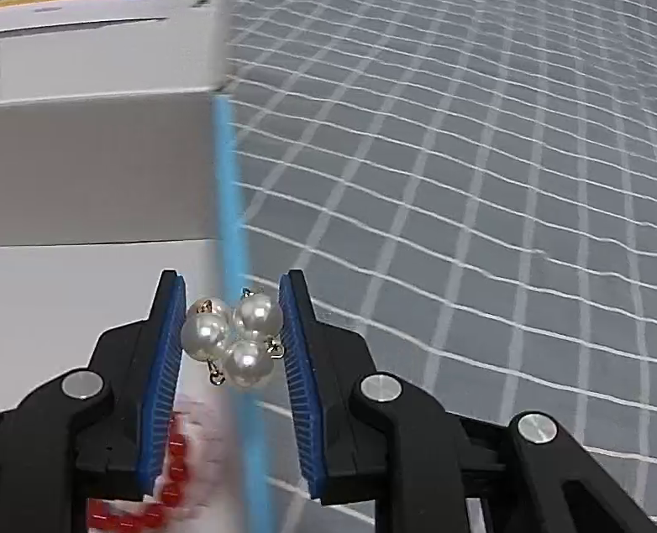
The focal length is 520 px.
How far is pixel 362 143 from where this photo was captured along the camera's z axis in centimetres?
43.5

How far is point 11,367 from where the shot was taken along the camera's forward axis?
0.263 meters

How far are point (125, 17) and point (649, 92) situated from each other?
2.130 feet

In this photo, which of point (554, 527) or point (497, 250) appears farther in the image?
point (497, 250)

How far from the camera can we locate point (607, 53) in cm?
62.1

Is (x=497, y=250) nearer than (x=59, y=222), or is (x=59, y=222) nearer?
(x=59, y=222)

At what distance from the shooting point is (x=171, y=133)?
26.4 cm

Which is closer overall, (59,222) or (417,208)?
(59,222)

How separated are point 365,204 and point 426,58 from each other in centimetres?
27.1

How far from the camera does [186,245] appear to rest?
0.335 meters

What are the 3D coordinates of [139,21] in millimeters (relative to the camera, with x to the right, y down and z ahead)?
(-176, -230, 426)

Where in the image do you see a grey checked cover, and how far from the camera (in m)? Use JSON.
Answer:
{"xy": [517, 161], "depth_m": 0.445}

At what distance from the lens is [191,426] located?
0.866 feet

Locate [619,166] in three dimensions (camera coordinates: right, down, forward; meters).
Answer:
(0.298, -0.083, 0.458)

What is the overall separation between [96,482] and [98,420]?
12 mm

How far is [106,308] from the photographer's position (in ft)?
0.977

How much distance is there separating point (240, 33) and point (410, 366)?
449 mm

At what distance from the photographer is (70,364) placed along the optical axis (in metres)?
0.272
